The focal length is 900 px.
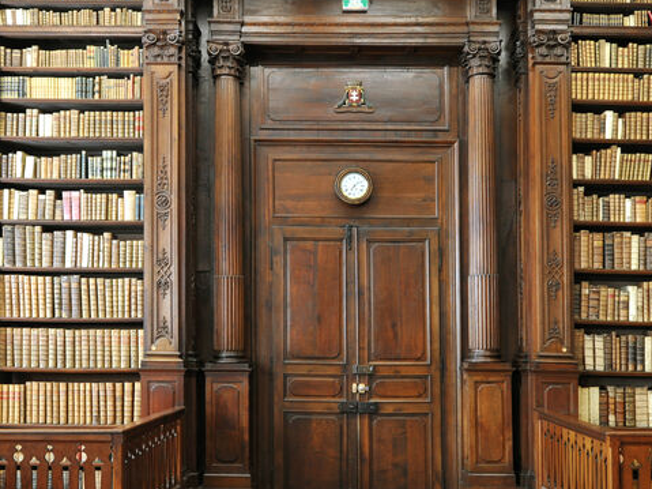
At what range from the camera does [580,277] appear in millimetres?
6619

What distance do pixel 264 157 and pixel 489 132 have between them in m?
1.67

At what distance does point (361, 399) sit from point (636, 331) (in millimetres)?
2065

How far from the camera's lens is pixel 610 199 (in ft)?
21.1

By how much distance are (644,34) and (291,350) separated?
3416 millimetres

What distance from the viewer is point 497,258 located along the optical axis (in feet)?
21.4

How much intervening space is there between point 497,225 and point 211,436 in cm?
256

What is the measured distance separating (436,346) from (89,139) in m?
2.94

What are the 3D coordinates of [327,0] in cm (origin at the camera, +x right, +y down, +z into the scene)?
(1, -179, 662)

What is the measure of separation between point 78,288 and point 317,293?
1.73 meters

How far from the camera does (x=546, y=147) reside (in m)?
6.32

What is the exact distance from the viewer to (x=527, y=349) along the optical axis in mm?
6347

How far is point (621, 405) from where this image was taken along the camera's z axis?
636cm

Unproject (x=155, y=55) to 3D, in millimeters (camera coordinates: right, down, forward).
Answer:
(-1200, -1333, 6349)

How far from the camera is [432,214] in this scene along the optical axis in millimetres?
6770

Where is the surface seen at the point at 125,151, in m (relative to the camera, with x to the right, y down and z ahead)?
(-1.48, -0.68, 6.65)

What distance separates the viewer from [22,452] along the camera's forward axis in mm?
4547

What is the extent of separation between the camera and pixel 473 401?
20.7ft
